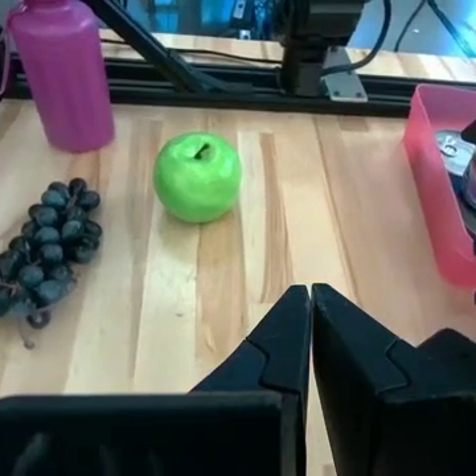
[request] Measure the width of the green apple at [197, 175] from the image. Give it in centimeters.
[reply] 7.5 centimeters or so.
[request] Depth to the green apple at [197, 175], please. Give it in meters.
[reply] Roughly 0.369 meters.
